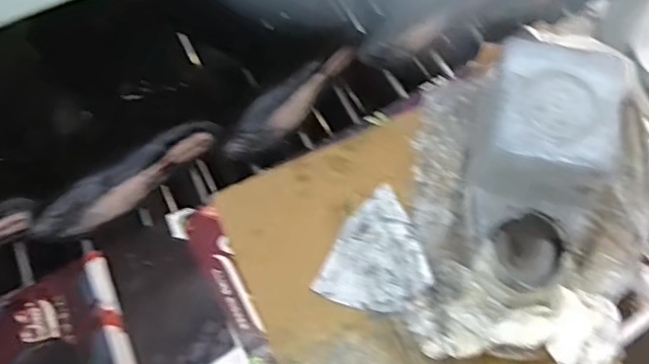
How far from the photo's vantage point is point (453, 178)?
0.545m

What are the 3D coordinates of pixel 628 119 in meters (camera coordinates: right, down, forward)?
(0.298, -0.061, 0.526)

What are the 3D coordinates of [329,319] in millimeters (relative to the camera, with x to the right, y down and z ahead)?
(6, 121, 515)

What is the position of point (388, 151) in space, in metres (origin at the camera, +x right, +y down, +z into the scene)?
(0.066, -0.031, 0.575)

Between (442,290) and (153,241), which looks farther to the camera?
(153,241)

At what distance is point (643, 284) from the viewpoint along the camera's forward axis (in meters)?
0.480

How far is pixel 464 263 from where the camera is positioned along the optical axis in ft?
1.635

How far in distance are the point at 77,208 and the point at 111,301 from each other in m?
0.099

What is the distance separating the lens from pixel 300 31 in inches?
27.51

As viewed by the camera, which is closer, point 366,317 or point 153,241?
point 366,317

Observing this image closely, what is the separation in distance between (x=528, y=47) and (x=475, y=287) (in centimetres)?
21.0

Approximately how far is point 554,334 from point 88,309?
16.12 inches

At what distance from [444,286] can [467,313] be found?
0.032 metres

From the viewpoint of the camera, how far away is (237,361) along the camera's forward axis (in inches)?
20.24

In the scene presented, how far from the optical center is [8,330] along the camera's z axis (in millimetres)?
578

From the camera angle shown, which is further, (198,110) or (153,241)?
(198,110)

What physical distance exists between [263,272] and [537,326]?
24.9 centimetres

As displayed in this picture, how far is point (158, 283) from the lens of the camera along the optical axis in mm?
565

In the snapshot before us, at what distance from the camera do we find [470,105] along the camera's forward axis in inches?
21.95

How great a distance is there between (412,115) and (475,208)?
0.430 ft

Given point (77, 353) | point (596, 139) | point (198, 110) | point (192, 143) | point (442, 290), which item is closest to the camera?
point (596, 139)

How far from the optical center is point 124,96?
2.173ft

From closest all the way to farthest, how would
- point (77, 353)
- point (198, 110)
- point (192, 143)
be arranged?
point (77, 353) → point (192, 143) → point (198, 110)
